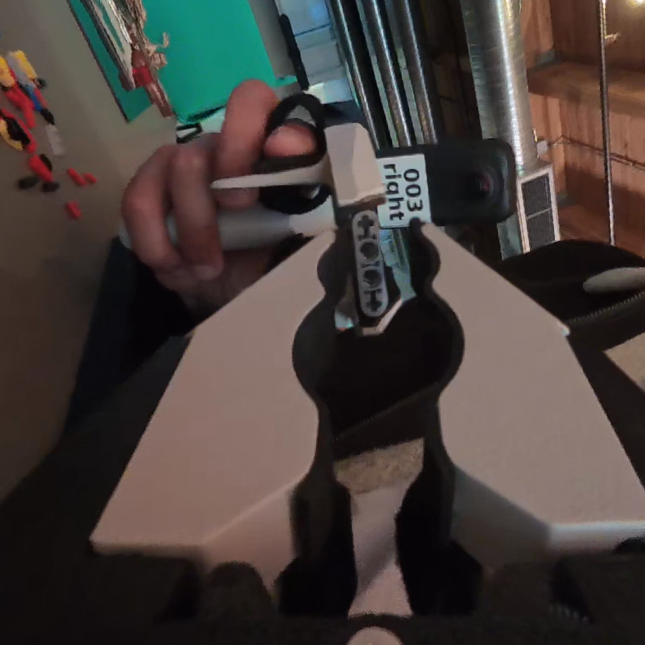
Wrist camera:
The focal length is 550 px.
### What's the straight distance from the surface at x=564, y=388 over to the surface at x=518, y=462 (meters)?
The distance is about 0.017 m.

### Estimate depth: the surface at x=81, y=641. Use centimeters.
That's 6.0 cm.

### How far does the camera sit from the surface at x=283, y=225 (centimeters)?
I'd say 26.4 cm.

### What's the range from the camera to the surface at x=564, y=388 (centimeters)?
8.1 cm, roughly.

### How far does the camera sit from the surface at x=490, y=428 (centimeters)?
The surface at x=490, y=428 sits about 7.7 cm away.

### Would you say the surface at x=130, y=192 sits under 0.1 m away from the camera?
No

